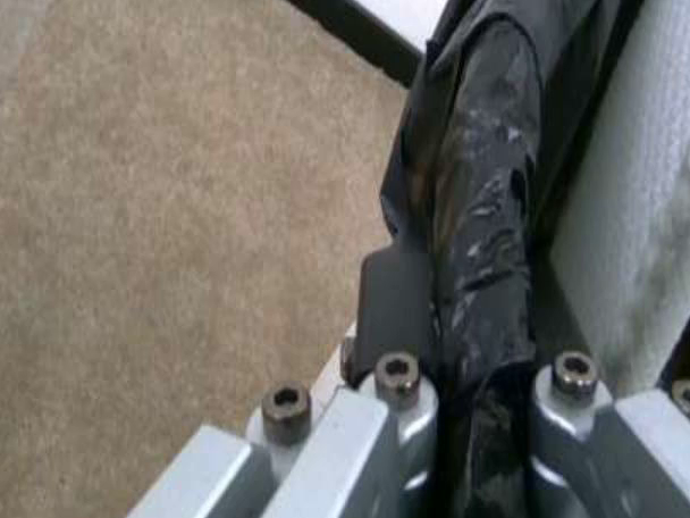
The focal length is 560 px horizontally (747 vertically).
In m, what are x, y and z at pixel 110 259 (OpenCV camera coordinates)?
(-0.204, 0.000, 0.509)

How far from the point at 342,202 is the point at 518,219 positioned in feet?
1.855

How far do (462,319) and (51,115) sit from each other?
520mm

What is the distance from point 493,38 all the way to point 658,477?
84 mm

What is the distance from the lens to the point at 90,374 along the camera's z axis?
46.8 cm

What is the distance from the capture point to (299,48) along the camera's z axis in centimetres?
72.7

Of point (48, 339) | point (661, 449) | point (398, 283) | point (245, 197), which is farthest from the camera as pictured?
point (245, 197)

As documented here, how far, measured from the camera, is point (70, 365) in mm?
464

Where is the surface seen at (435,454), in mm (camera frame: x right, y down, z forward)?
(17, 27, 103)

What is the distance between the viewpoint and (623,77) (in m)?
0.145

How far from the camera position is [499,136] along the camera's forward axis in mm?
120

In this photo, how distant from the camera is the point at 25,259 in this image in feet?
1.553

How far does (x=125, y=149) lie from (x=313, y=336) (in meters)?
0.230

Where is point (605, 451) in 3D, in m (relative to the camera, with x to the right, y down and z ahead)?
(0.041, 0.023, 0.084)

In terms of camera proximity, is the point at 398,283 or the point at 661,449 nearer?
the point at 661,449

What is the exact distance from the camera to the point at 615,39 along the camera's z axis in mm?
145

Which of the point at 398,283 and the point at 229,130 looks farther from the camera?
the point at 229,130

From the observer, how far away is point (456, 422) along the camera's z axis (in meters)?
0.102

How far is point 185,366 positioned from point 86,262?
0.348 feet

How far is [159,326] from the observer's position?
51.1 cm

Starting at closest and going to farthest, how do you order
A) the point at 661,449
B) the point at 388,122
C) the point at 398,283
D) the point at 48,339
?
1. the point at 661,449
2. the point at 398,283
3. the point at 48,339
4. the point at 388,122

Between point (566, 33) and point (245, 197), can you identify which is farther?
point (245, 197)

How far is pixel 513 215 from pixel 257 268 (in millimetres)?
487
